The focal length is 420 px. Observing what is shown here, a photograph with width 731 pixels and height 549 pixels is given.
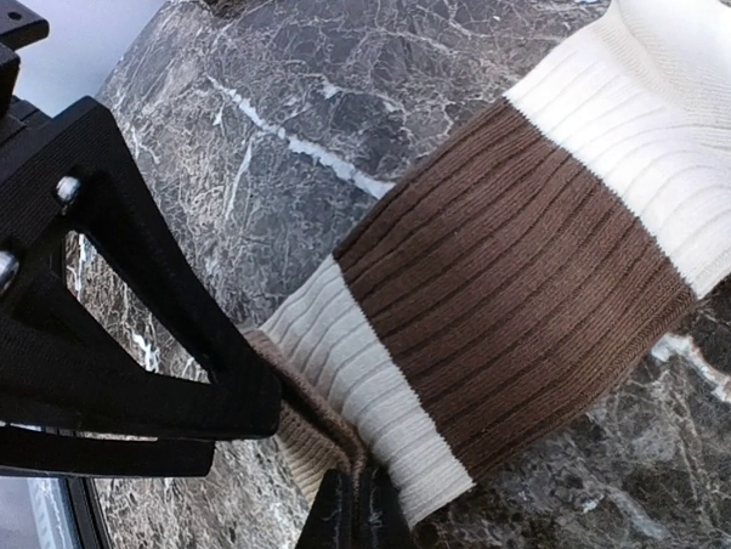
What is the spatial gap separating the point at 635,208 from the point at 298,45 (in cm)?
16.0

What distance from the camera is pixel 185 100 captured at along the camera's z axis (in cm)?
21.9

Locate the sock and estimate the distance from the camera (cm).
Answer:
(511, 313), 8.6 cm

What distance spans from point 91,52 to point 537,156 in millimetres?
525

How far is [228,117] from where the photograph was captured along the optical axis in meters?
0.183

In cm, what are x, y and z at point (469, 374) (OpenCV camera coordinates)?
(2.3, 2.2, 8.7)

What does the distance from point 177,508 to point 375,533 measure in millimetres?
108

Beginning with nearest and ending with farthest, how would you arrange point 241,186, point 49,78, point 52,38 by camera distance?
1. point 241,186
2. point 52,38
3. point 49,78

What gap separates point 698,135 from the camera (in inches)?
2.78

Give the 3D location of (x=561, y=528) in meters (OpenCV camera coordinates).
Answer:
(0.043, 0.055, 0.072)

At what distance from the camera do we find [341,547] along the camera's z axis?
6.5cm

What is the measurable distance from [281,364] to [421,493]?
0.051m

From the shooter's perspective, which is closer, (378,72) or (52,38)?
(378,72)

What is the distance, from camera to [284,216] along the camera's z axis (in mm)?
141

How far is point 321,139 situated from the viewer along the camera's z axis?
14.3 cm

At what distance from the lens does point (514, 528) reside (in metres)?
0.077

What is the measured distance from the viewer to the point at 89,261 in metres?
0.233

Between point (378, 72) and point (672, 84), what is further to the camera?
point (378, 72)
